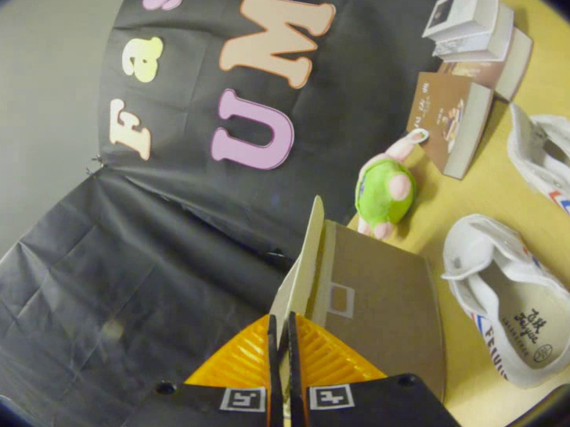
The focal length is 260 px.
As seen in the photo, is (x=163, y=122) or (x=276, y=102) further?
(x=163, y=122)

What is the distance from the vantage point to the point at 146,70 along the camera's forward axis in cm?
88.6

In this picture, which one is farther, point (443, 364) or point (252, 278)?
point (252, 278)

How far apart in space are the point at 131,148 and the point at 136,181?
0.27 m

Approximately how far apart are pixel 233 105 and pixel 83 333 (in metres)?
1.22

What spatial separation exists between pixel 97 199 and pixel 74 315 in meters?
0.87

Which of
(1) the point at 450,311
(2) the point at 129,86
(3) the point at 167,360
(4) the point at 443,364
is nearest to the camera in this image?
(4) the point at 443,364

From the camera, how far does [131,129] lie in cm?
114.9

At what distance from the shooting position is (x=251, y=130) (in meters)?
0.95

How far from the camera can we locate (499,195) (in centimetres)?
23.4

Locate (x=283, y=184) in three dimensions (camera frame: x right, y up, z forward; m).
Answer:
(-0.008, 0.137, 1.069)

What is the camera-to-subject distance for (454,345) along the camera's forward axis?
19.4 cm

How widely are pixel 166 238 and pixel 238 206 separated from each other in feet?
1.36

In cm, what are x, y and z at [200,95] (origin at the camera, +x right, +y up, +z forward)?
(-34.1, 55.6, 90.6)

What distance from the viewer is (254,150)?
101.0 centimetres

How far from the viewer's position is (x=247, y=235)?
124.0 cm

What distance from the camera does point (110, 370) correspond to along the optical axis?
1.972ft

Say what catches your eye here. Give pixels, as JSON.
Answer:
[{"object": "storage box lid", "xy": [303, 265]}]
